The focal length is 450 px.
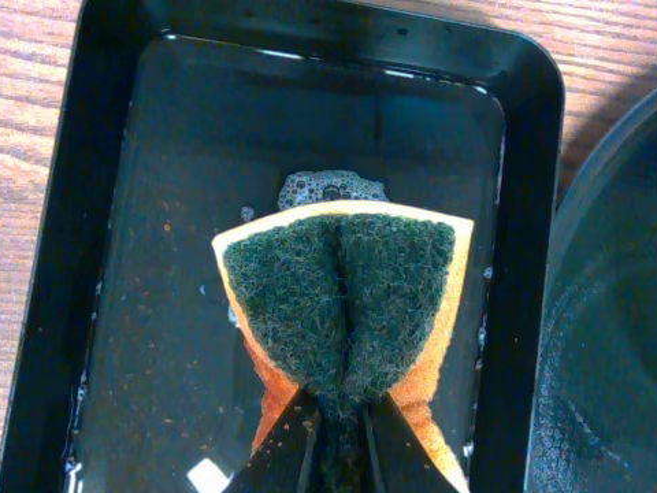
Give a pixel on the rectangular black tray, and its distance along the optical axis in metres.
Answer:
(49, 274), 0.161 metres

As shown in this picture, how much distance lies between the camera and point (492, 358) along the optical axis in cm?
19.7

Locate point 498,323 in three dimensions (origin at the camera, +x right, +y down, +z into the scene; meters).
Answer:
(0.076, 0.035, 0.196)

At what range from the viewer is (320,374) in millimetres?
87

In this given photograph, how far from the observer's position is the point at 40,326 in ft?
0.52

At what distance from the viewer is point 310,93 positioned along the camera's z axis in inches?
8.07

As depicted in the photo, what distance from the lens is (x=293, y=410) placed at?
0.08 meters

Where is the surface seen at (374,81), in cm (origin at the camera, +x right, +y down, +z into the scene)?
(2.2, -7.7, 20.8)

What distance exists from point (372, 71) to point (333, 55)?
2.0cm

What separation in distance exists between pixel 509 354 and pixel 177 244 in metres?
0.15

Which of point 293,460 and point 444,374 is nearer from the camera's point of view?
point 293,460

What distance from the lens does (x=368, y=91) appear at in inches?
8.16

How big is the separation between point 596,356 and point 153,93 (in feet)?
0.78

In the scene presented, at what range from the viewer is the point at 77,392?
0.616 ft

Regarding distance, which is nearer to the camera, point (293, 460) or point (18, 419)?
point (293, 460)

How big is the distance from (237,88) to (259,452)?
17.4 centimetres

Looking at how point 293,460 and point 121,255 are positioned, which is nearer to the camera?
point 293,460

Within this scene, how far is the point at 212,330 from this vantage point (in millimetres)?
196
